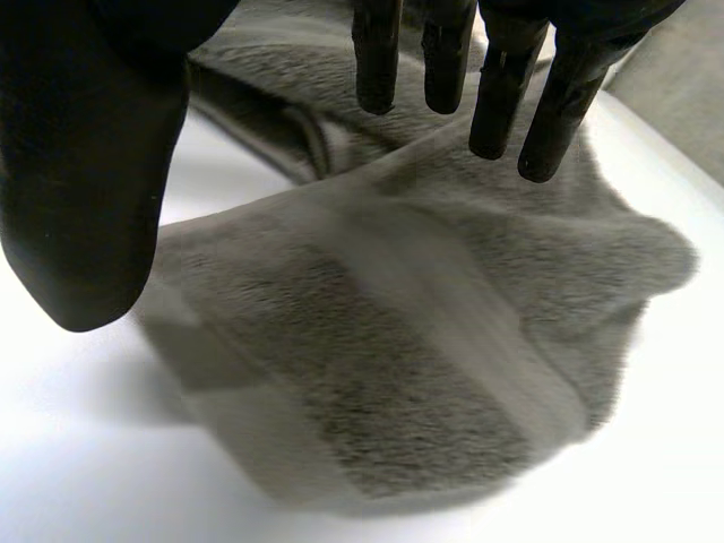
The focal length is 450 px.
Operator: Need depth of the surface at (680, 123) from the camera.
Robot: ~30.4 inches
Operator: Work out how far the surface at (675, 108) is from the camera's viewpoint.
Robot: ~30.9 inches
Operator: is the surface at (665, 66) further away than 61 inches from cam
Robot: No
Operator: Depth to the surface at (668, 46), please.
Robot: ~31.8 inches
